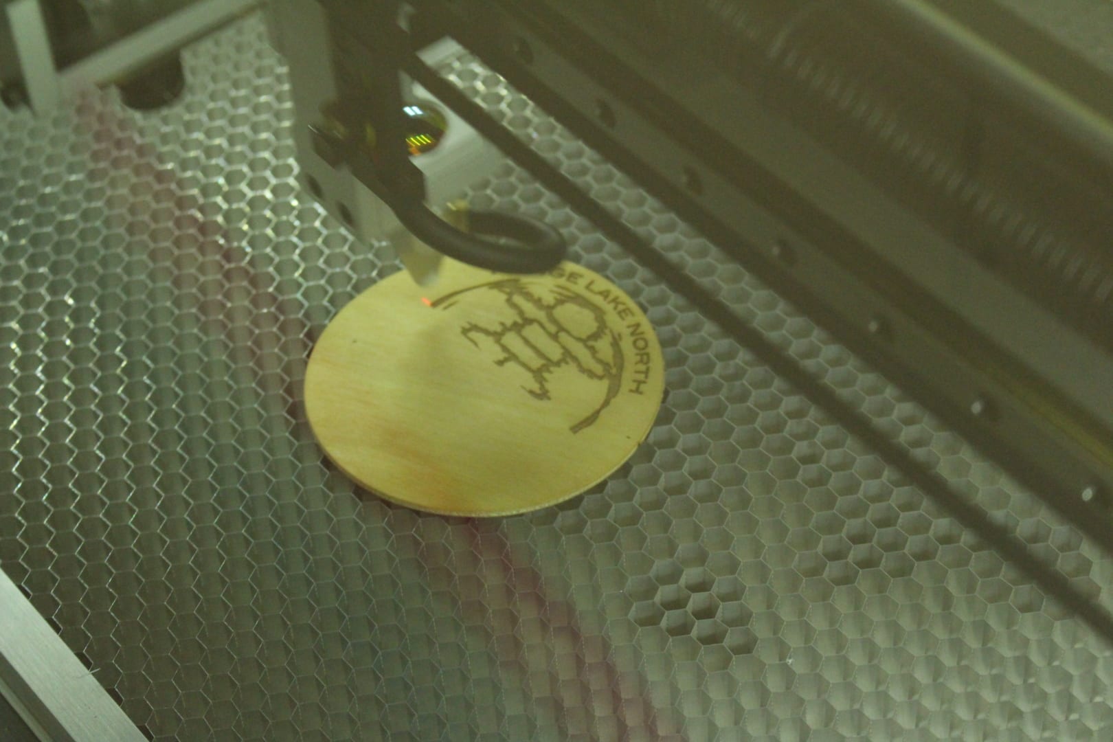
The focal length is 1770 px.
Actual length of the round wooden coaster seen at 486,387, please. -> About 4 inches
